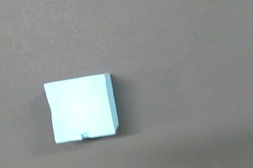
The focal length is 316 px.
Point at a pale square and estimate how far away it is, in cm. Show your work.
Position in the image: (82, 107)
Edge pixels: (77, 78), (87, 138)
Apparent size = sqrt((87 - 77)**2 + (138 - 78)**2) = 61 px
Real size ~ 5.9 cm
Distance from the camera = focal length * real size / apparent size = 316 * 5.9 / 61 = 30.6 cm
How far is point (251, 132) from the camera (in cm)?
35.5
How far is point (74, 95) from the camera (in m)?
0.305
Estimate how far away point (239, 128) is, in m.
0.355
